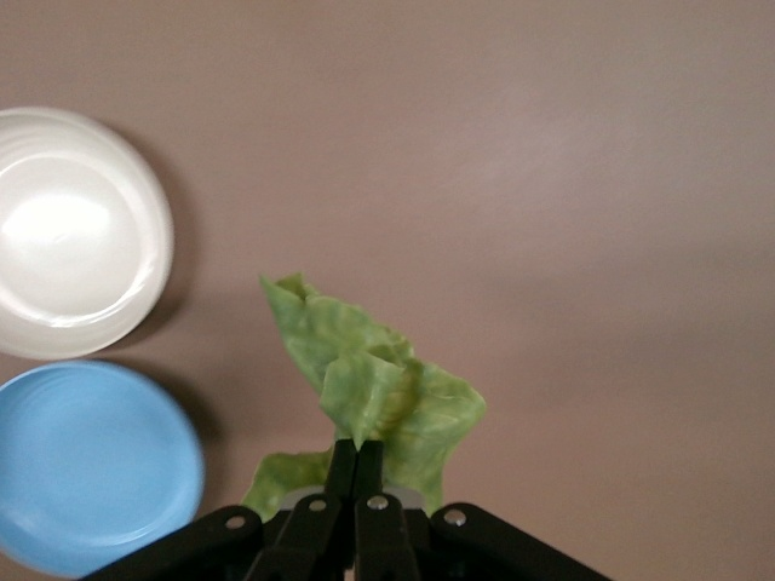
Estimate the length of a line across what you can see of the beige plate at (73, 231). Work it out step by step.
Physical span ≈ 19.4 cm
Edge pixels: (87, 118), (87, 355)
Apparent span = 355 − 118 = 237 px
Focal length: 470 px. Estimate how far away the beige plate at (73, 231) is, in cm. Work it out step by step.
Distance from the camera = focal length × physical span / apparent span = 470 × 19.4 / 237 = 38.5 cm
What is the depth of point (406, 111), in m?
0.39
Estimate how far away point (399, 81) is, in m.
0.38
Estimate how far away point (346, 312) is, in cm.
16.8
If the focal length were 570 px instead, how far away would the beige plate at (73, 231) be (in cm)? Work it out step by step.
Distance from the camera = focal length × physical span / apparent span = 570 × 19.4 / 237 = 46.7 cm
